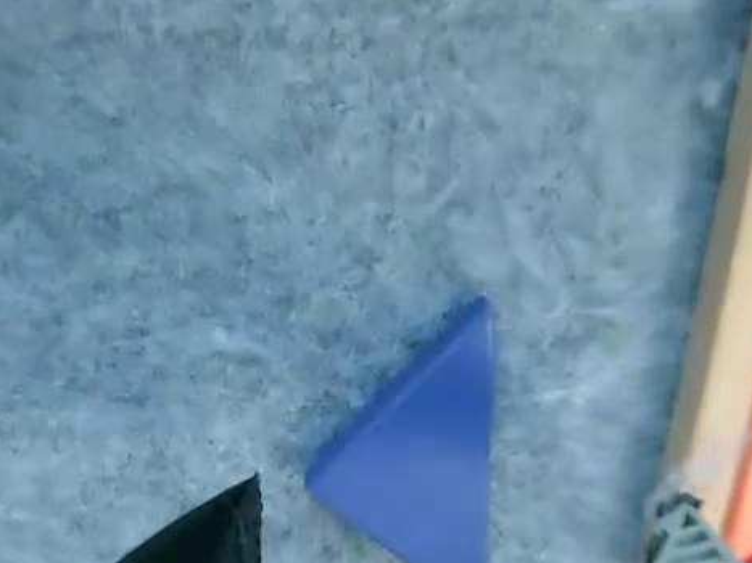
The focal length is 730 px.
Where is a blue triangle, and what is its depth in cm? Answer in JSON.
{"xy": [404, 475], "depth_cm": 13.1}
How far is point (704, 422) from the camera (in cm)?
12.8
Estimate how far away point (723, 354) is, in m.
0.12
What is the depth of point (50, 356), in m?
0.13
